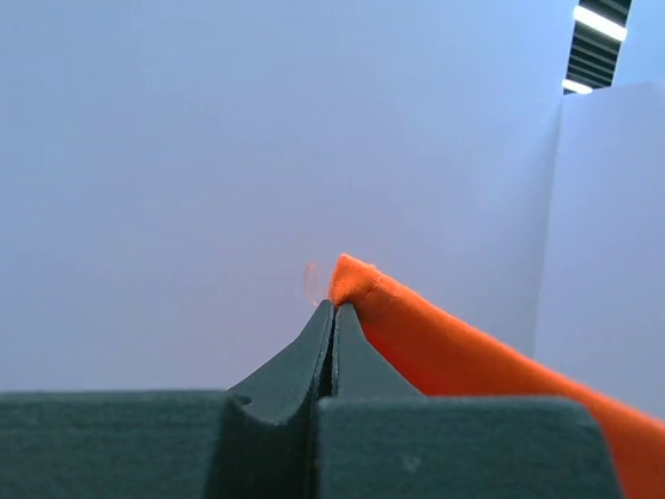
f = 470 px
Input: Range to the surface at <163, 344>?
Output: ~60.7 cm.
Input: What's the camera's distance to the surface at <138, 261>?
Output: ~57.4 cm.
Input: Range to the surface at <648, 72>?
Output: ~99.2 cm.
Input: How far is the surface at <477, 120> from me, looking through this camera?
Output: ~83.5 cm.
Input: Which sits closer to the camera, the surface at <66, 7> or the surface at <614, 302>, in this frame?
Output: The surface at <66, 7>.
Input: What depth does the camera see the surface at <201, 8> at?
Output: ~56.1 cm.
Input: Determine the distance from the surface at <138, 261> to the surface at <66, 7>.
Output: ~27.7 cm.
